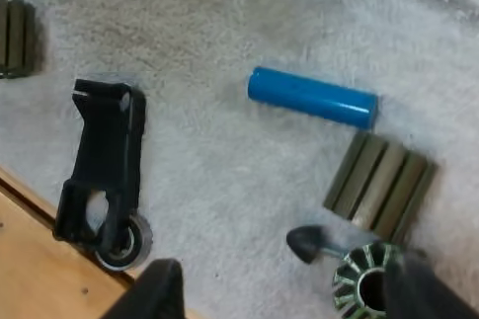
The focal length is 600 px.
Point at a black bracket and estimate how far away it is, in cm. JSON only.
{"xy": [102, 173], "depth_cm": 32.9}
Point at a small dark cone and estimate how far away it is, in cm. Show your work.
Location: (309, 242)
Edge pixels: (310, 225), (318, 256)
Span in the image = √((318 - 310)² + (256 - 225)²) = 32 px
True span ≈ 1.5 cm
Depth = focal length · true span / span in the image = 600 · 1.5 / 32 = 28.1 cm
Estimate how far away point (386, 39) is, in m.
0.30
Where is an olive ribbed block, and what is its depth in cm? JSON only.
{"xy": [378, 185], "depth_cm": 27.2}
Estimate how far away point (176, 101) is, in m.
0.34
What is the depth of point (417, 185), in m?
0.27
